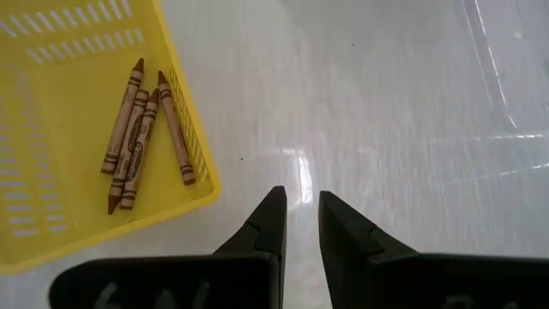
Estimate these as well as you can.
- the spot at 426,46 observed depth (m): 0.283
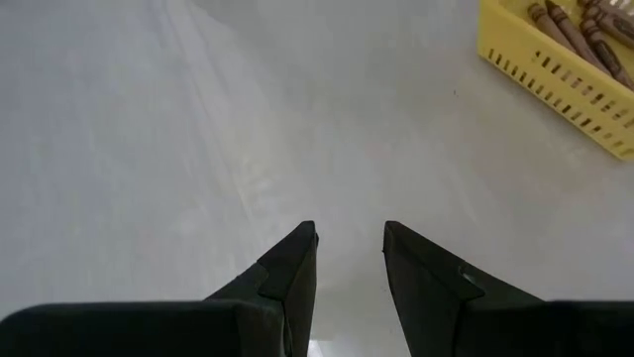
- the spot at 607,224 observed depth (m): 0.197
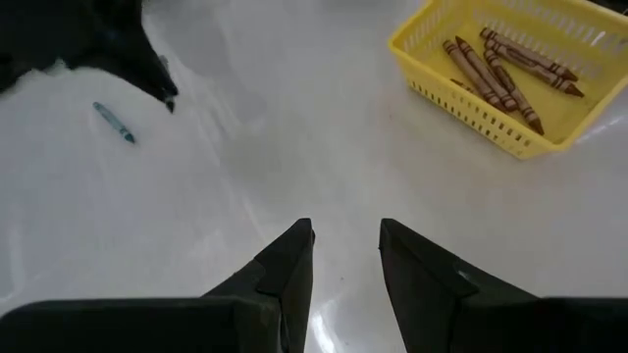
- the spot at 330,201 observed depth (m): 0.284
